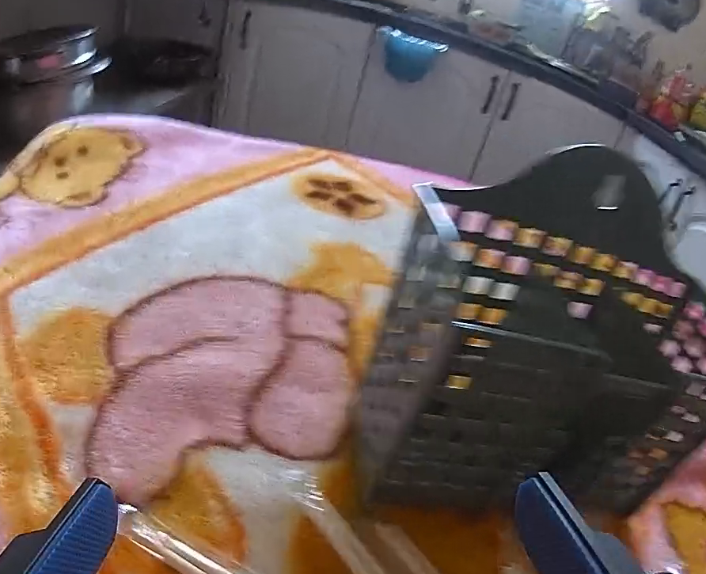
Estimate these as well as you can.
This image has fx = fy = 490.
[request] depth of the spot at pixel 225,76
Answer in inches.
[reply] Estimated at 55.8 in.
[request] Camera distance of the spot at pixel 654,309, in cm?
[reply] About 23.4 cm.
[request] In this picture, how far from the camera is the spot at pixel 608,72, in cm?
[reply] The spot at pixel 608,72 sits about 160.8 cm away.
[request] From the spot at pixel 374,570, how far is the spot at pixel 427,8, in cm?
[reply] Estimated: 201.5 cm.
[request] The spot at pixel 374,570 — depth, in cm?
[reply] 16.6 cm.
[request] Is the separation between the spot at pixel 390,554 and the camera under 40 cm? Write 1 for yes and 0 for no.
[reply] 1
